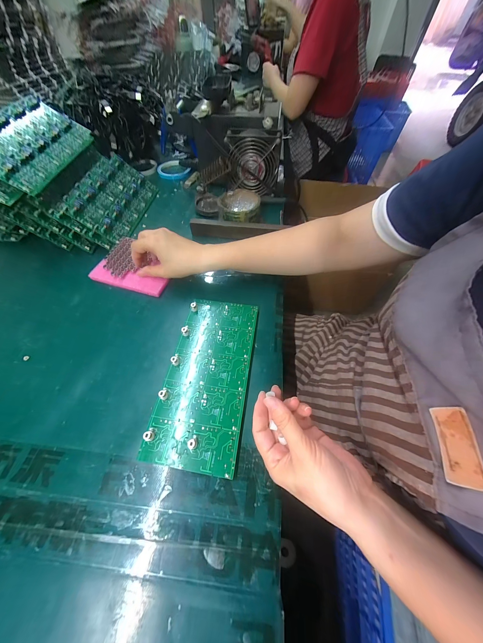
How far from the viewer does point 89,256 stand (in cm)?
41.6

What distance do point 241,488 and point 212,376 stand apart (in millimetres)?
124

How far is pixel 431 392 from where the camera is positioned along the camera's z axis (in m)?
0.17

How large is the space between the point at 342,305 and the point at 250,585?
3.842 ft

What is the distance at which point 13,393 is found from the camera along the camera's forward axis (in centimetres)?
27.8

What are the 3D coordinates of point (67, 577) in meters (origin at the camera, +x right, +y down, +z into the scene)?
(-0.156, 0.230, 0.192)

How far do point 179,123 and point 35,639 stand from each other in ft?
2.37

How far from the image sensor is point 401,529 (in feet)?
0.56

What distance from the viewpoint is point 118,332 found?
331 mm

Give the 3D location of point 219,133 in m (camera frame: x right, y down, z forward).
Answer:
(-0.044, -0.380, 0.435)

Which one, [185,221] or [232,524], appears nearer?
[232,524]

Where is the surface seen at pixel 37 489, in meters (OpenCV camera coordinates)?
(-0.215, 0.178, 0.226)

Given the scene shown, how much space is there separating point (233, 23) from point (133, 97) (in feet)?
2.81

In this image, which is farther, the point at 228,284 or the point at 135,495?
the point at 228,284

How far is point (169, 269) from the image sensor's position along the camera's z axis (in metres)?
0.33

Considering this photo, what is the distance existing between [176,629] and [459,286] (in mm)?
356

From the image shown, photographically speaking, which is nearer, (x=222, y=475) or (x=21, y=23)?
(x=222, y=475)

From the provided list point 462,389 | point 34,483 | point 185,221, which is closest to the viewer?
point 462,389

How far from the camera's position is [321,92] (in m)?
0.76

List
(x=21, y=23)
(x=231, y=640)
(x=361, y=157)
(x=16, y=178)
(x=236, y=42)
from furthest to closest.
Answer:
(x=361, y=157)
(x=236, y=42)
(x=21, y=23)
(x=16, y=178)
(x=231, y=640)

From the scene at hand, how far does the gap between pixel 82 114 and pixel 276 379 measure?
72.4cm

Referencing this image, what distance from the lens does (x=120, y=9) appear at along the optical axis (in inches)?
30.10

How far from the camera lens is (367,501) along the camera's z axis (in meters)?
0.17
